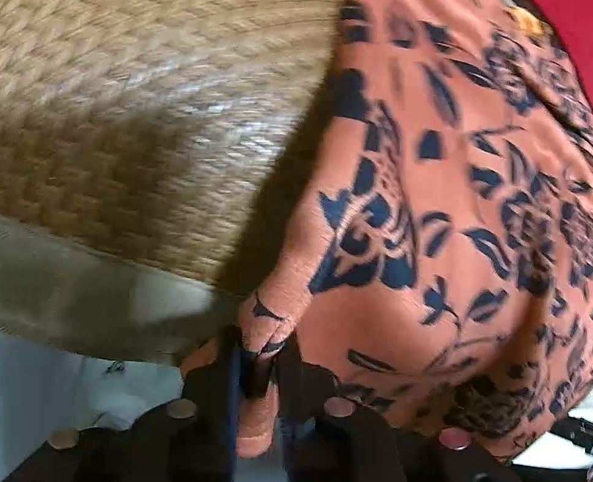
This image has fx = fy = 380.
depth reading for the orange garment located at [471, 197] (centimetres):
16.2
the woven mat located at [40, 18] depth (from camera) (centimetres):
8.7
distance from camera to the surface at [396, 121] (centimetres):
14.2
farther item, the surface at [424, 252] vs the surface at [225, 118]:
surface at [424, 252]
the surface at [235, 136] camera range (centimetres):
12.0
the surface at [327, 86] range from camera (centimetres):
13.7
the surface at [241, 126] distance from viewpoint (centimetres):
12.1
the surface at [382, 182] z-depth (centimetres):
12.4
